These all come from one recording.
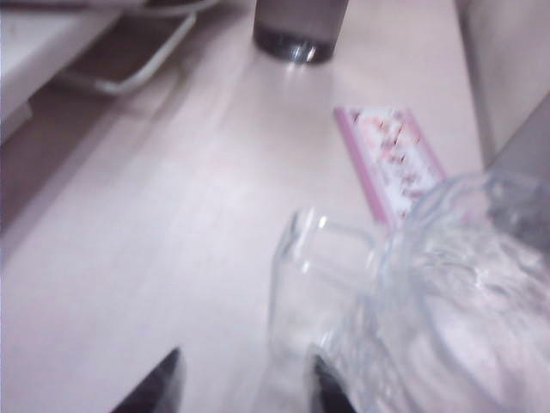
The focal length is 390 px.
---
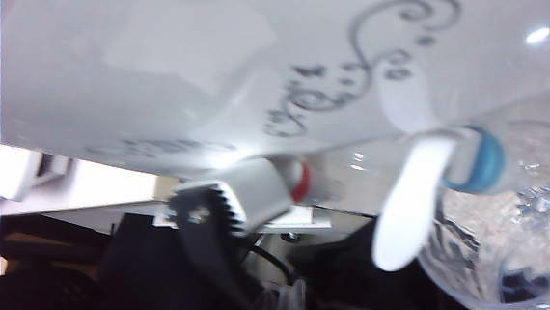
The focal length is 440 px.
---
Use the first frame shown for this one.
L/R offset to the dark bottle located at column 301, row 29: 0.8 inches to the right.
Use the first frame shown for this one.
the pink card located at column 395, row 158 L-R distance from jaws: 3.3 inches to the right.
